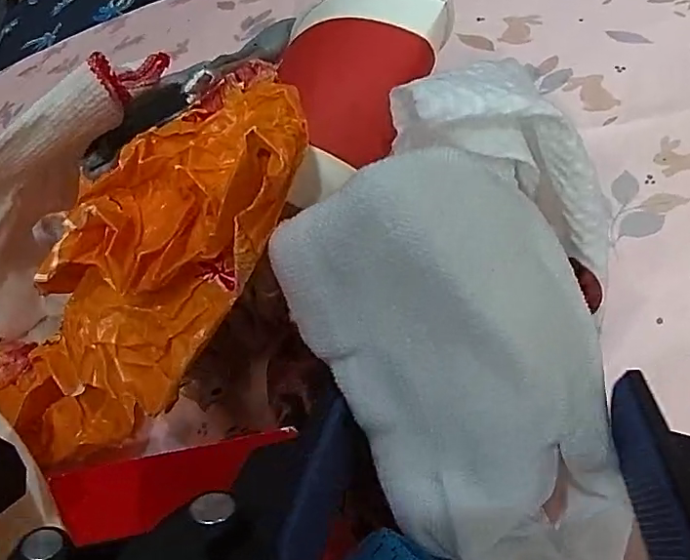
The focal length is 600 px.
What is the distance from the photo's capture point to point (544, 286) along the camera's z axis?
3.93 inches

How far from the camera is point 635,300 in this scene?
0.524ft

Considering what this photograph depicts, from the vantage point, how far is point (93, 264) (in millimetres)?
134

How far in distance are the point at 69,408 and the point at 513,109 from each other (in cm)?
15.5

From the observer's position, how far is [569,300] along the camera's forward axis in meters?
0.102

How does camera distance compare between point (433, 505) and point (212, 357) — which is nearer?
point (433, 505)

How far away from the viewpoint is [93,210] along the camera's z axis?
136mm

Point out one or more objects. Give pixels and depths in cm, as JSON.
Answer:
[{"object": "red carton", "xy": [162, 494], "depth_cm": 13.3}, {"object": "crumpled orange plastic wrapper", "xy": [162, 250], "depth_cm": 12.8}, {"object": "white fabric glove", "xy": [455, 308], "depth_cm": 9.8}, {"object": "paper towel", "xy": [513, 133], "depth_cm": 13.8}]

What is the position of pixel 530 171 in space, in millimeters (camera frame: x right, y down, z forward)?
(46, -27, 144)

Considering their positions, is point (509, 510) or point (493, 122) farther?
point (493, 122)

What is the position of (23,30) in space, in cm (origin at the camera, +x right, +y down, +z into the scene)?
(-35.2, -24.4, 53.3)

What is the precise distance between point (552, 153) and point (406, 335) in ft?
0.220

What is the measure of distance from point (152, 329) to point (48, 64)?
1.187 ft

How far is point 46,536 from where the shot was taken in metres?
0.078

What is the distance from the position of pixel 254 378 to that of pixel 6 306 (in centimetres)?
9.5

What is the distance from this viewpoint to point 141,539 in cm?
8.4

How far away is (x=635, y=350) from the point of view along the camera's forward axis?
15.1 centimetres

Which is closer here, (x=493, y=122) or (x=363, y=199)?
(x=363, y=199)
